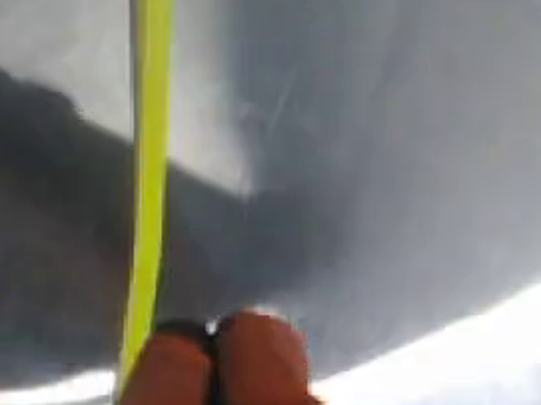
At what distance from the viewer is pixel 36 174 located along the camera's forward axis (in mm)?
187

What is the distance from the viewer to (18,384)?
7.45 inches

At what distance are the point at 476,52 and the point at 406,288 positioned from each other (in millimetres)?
51

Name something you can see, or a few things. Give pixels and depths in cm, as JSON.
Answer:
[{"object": "thin yellow-green stick", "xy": [158, 54], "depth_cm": 19.0}, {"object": "round silver plate", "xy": [540, 90], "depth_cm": 20.7}]

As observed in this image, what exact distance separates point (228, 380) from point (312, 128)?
105 mm

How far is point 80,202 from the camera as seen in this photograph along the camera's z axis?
0.189 metres

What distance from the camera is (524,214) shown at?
0.683 feet

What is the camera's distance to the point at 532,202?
0.683ft

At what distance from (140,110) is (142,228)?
0.023 metres

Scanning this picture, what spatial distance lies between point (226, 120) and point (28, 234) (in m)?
0.044

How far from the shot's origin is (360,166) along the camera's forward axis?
0.201m

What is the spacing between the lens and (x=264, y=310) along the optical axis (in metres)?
0.199

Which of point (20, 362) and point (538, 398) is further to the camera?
point (538, 398)

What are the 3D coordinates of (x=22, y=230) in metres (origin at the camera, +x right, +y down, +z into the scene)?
(-0.047, 0.005, 0.187)

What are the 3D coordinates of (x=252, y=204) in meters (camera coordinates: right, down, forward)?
(-0.004, 0.000, 0.197)

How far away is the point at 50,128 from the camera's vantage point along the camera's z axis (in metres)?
0.187
